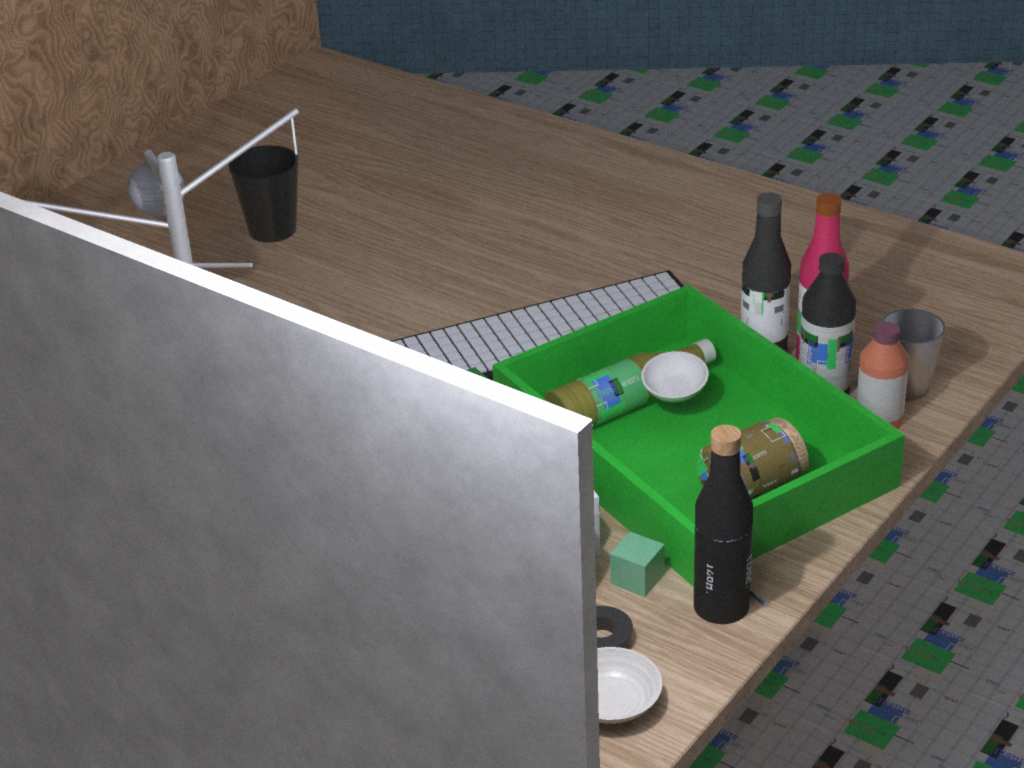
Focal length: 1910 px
How much distance separates the camera from the bowl @ (x=675, y=376) in centimetres? Round it. Return JSON. -> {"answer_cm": 233}
Determine the additional camera distance of point (x=930, y=491) over point (x=932, y=353). (Unit: centimetres) Round it. Return JSON. -> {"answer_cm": 94}
Estimate how far from the lens the cup @ (x=919, y=346) is. (Unit: centimetres) Round it. Return JSON. -> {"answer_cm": 229}
